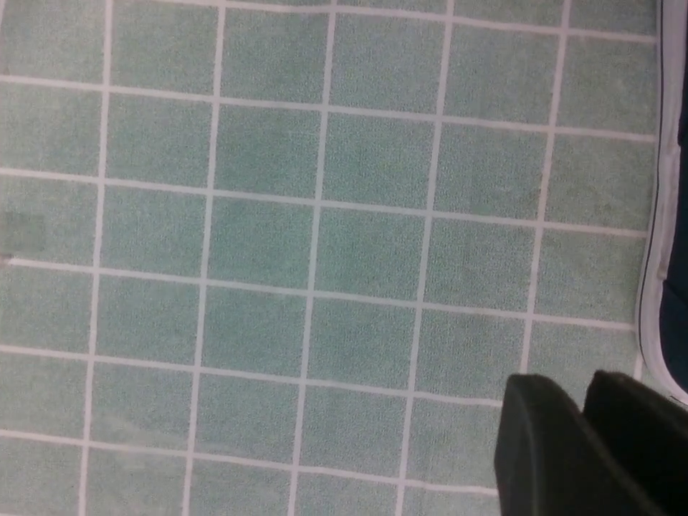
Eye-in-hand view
Where along the depth axis is the point at <124, 158>, counting from the camera?
~0.284 m
Where along the depth axis is the point at <619, 279>, counting from the camera?
~0.280 m
Where along the depth axis is the point at <268, 372>, counting from the camera?
~0.288 m
Where along the depth axis is the point at <533, 330>, counting from the camera?
~0.283 m
Where along the depth axis is the point at <306, 149>, counting from the camera?
~0.281 m
Where along the depth axis is the point at <196, 126>, counting from the camera?
~0.282 m
Please report the distance between the lens and the point at <168, 335>.
~0.289 m
